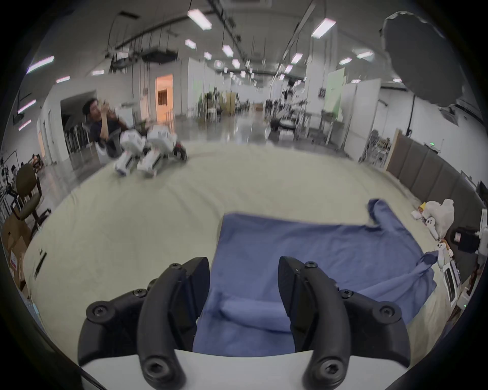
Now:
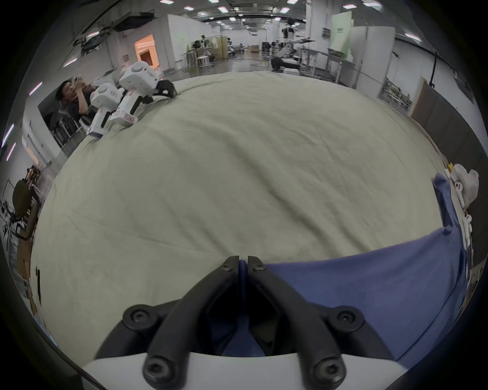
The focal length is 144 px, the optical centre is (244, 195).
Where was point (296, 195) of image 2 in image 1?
[243, 239]
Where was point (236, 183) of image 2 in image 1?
[215, 231]
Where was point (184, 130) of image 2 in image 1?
[191, 195]
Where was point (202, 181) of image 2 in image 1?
[199, 228]
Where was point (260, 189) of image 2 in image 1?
[226, 235]
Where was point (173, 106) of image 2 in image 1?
[184, 171]
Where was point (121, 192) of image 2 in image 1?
[151, 224]
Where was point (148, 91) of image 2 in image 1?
[166, 151]
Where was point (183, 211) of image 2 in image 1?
[188, 240]
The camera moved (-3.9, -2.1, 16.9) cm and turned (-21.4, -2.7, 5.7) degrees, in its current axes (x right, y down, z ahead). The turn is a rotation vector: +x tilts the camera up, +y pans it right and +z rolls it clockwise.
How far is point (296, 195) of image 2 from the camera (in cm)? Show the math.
Match in image 1: (243, 239)
Lens distortion: small
Corrected for the turn = (243, 239) rotated by (21.4, 2.7, -5.7) degrees = (251, 184)
Disparity in x = 251 - 296 = -45 px
Pixels from centre = 251 - 244 = 7 px
Depth = (focal length * move right - pixels from centre * move ahead) / disparity = (144 * (-3.9) - 7 * 16.9) / (-45) = (-561.6 - 118.3) / (-45) = -679.9 / (-45) = 15.1 cm
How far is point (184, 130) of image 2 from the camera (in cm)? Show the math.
Match in image 1: (191, 195)
Lens distortion: too large to triangulate
Depth ≈ 22.7 cm
